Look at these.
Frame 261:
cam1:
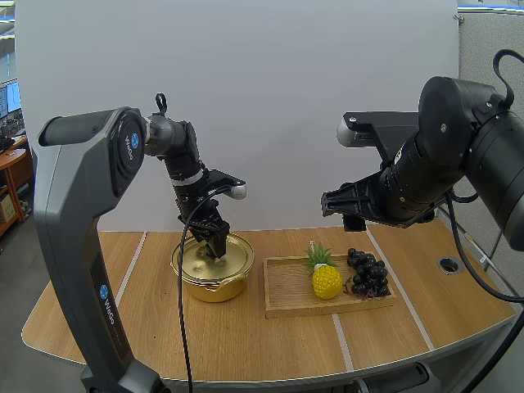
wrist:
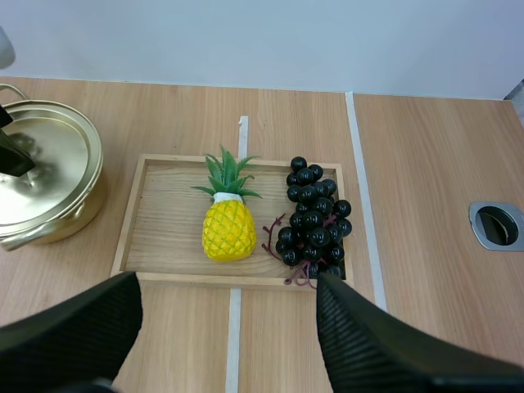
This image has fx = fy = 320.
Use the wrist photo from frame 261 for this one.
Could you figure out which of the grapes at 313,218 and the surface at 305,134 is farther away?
surface at 305,134
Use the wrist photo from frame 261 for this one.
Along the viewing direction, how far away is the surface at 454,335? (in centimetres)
34.9
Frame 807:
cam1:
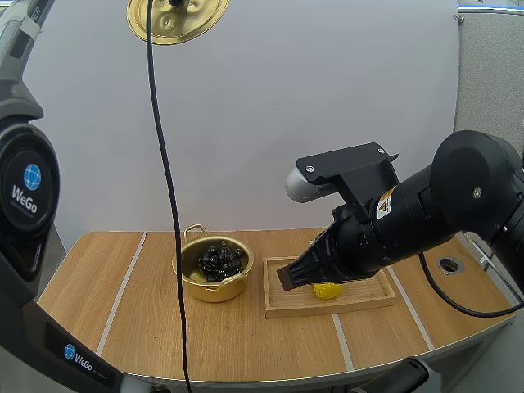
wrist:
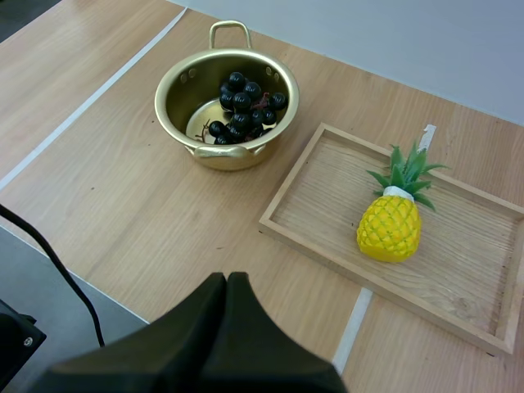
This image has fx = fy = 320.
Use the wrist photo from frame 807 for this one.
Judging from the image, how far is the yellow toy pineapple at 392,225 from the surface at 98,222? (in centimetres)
32.2
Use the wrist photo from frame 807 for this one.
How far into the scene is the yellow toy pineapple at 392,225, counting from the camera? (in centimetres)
29.4
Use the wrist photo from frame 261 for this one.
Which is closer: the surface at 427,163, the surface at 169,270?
surface at 169,270
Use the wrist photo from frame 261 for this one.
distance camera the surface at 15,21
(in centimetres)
40.3
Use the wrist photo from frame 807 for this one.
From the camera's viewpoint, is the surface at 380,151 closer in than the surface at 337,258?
nope
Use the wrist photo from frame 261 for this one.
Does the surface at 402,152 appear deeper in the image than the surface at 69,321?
yep
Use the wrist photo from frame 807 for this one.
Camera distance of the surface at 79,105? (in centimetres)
45.6
